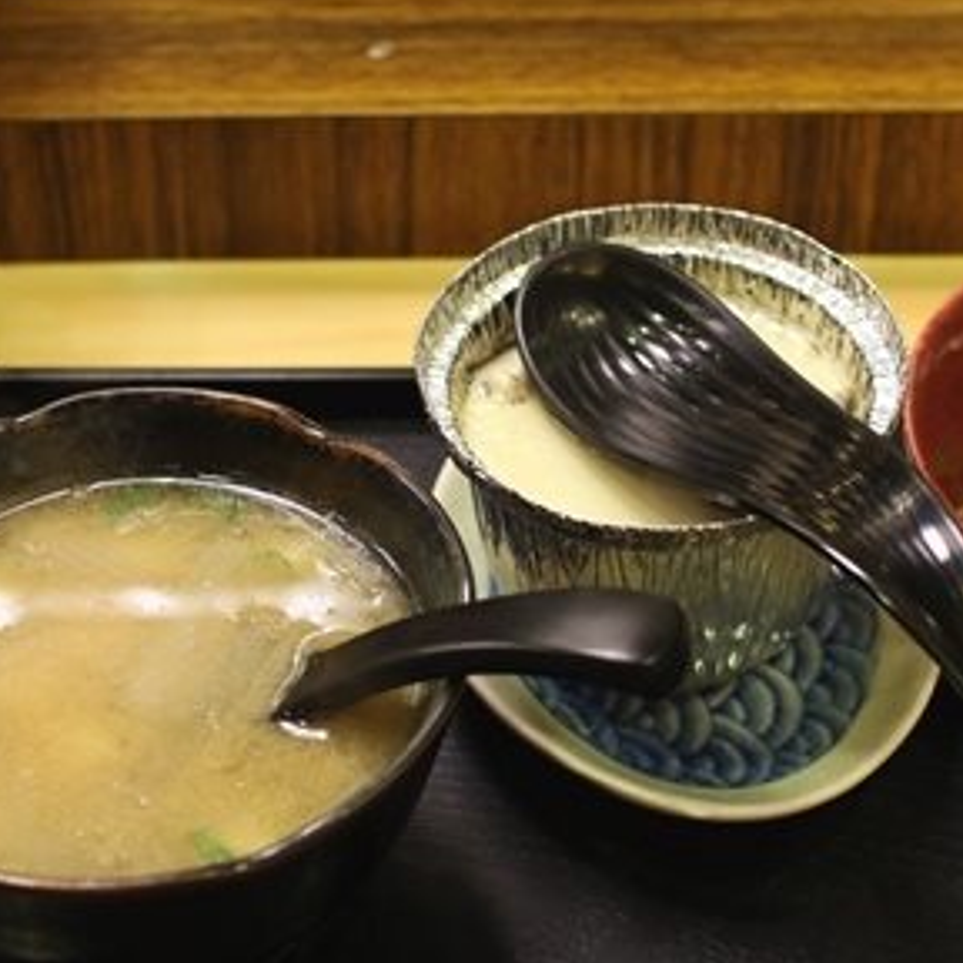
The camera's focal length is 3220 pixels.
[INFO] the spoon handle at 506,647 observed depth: 23.0in
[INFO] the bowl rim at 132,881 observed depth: 22.3in
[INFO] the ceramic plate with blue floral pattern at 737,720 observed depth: 26.4in
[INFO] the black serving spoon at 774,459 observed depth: 25.9in
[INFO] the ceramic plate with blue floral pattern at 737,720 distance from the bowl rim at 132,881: 6.2in
